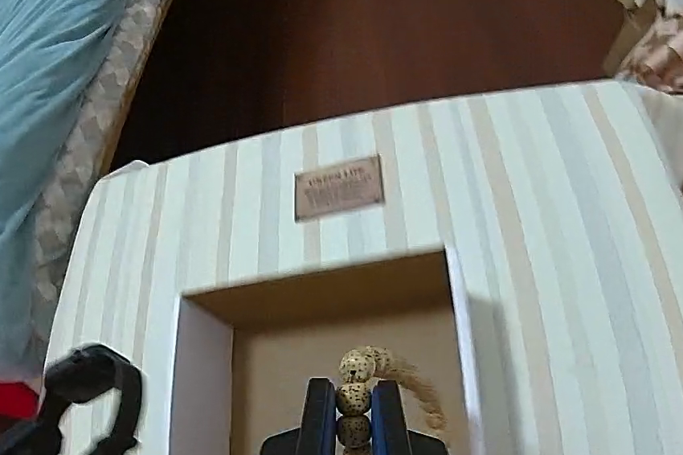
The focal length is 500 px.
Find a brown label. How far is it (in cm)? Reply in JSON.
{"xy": [339, 187], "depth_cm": 39.5}
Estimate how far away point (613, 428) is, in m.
0.259
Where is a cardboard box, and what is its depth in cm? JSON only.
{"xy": [250, 343], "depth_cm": 35.8}
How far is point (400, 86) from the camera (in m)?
1.040
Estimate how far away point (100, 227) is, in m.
0.474
